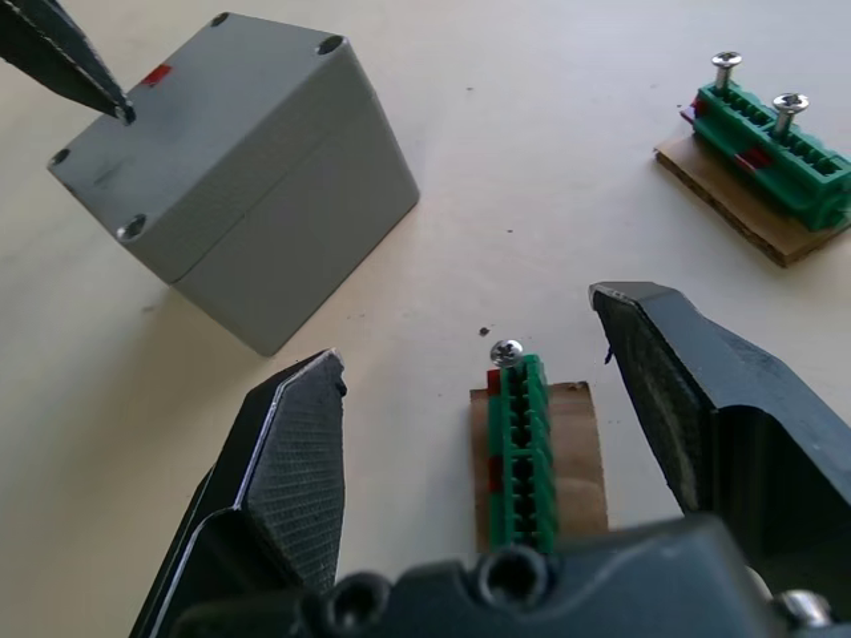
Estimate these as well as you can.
**Question:** I'm wondering whether the box is less wide than 1 inch.
**Answer:** No.

**Question:** Find the depth of the small green terminal block.
**Answer:** 4.5 inches.

